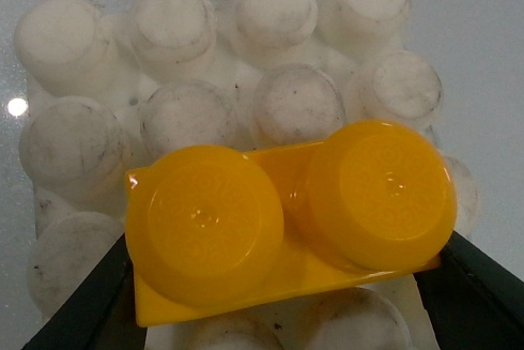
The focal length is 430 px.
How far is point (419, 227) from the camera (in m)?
0.072
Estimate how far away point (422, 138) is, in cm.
7.8
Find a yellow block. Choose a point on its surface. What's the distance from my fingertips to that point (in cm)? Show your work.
Where the fingertips would meet: pixel (269, 216), depth ≈ 10.2 cm
Yellow block: pixel (230, 229), depth ≈ 6.9 cm
Ahead = object depth - fingertip depth = 6.9 - 10.2 = -3.3 cm
Right of the fingertips ≈ -0.9 cm
Down from the fingertips ≈ -0.5 cm
Straight-line distance = √(ahead² + right² + down²) = √((-3.3)² + (-0.9)² + (-0.5)²) = 3.5 cm
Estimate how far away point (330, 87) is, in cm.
10.9
